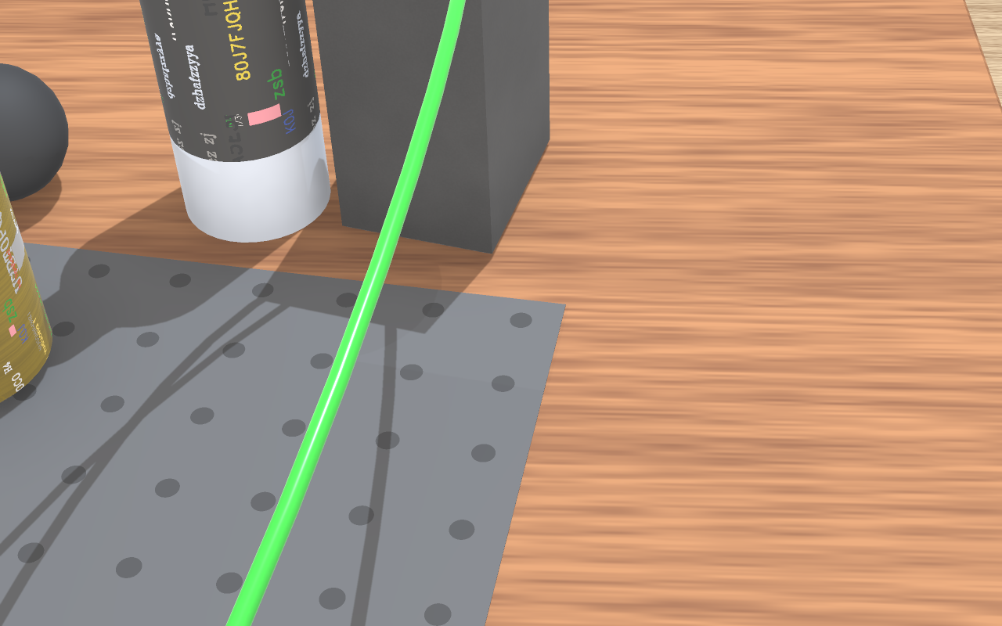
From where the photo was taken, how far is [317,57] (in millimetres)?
685

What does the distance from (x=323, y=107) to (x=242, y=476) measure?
8.59 inches

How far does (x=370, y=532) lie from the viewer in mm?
474

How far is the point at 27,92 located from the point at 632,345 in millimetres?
260

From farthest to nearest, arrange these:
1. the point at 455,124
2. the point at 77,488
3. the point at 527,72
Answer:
the point at 527,72, the point at 455,124, the point at 77,488

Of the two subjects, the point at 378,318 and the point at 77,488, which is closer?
the point at 77,488

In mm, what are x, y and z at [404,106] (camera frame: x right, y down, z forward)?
(-36, -76, 538)

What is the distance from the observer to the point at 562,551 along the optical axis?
0.467 meters

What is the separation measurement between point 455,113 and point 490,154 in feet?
0.071

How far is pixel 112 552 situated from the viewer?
0.471 m

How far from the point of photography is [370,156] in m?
0.559

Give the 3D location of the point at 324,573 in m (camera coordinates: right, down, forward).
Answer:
(-0.056, 0.083, 0.462)

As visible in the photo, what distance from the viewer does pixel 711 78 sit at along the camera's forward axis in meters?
0.662

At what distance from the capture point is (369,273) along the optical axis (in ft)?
0.951

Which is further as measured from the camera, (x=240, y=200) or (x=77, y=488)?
(x=240, y=200)

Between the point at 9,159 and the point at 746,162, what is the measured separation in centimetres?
29.9

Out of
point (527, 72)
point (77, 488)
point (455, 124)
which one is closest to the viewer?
point (77, 488)

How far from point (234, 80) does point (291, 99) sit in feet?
0.087

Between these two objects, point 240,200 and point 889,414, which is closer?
point 889,414

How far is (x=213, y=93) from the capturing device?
0.538 metres

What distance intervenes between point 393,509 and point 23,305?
14.9 cm

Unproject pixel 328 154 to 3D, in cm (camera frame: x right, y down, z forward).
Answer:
(-7.4, -6.8, 62.8)

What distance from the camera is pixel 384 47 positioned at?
522 millimetres
